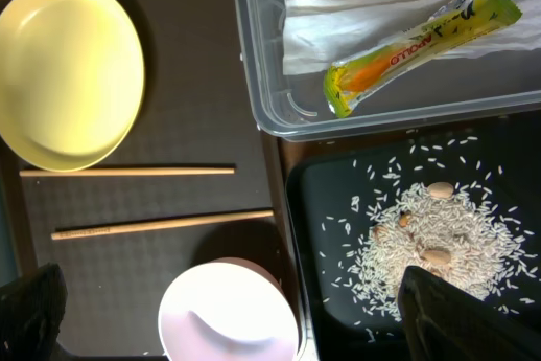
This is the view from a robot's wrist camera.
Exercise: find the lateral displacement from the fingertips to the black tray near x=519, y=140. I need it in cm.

right by 22.5

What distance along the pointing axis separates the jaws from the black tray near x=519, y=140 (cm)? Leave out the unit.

17.7

